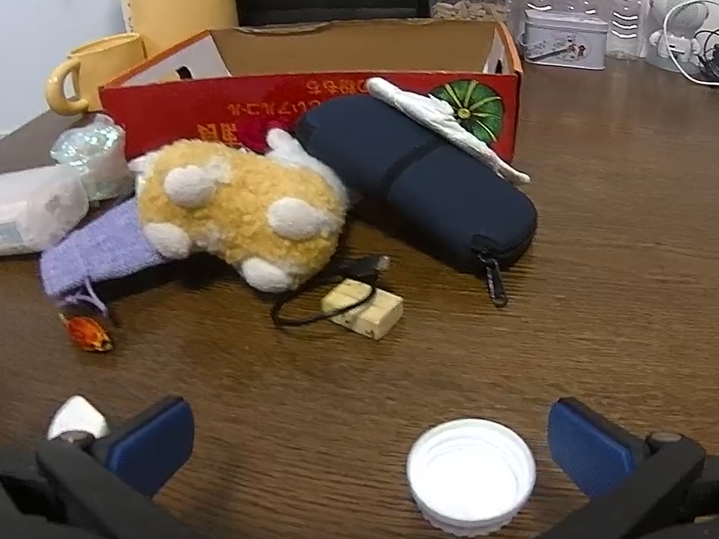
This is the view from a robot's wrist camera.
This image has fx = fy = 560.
real distance the navy zip case at (422, 184) to the yellow plush toy at (238, 214) (cm) ... 9.4
camera range to the navy zip case (cm) ... 28.2
length of the navy zip case (cm) ... 14.0
the yellow plush toy distance from lens (cm) ... 24.9
